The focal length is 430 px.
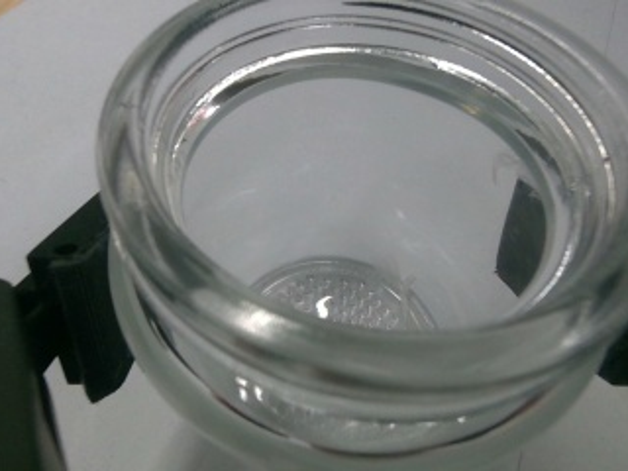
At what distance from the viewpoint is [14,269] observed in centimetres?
15.1

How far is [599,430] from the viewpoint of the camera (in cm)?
12.4

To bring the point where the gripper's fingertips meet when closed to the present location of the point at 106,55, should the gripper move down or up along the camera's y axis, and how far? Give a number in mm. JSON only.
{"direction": "up", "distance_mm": 86}

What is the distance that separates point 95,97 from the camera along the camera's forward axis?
0.649ft

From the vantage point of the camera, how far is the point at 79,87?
20.2 cm

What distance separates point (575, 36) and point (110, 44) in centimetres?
23.8

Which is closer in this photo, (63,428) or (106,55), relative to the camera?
(63,428)

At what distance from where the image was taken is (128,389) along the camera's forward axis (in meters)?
0.129

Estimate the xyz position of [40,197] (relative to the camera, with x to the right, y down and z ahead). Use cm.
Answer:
(-10.8, -1.5, 16.8)

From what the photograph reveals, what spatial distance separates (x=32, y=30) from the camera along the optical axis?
225 mm

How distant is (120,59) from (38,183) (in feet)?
0.263

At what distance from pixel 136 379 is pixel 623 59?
0.878ft

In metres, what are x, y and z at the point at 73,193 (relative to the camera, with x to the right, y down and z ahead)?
(-0.095, -0.017, 0.168)

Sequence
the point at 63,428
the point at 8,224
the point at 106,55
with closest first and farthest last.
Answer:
1. the point at 63,428
2. the point at 8,224
3. the point at 106,55

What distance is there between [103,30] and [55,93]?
0.051 meters

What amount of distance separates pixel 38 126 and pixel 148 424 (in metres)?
0.143

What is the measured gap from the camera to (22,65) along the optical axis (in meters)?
0.210

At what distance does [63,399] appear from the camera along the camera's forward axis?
128mm

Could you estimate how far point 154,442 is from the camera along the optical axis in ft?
0.398

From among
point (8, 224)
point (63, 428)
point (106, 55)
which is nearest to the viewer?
point (63, 428)

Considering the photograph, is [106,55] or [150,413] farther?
[106,55]

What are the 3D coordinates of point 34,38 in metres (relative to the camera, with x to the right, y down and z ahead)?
(-0.147, -0.104, 0.222)

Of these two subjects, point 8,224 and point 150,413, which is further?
point 8,224

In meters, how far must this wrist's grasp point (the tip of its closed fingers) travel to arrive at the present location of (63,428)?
0.100

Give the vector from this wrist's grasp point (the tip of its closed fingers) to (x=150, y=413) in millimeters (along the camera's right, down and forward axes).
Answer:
(-53, 57, 18)
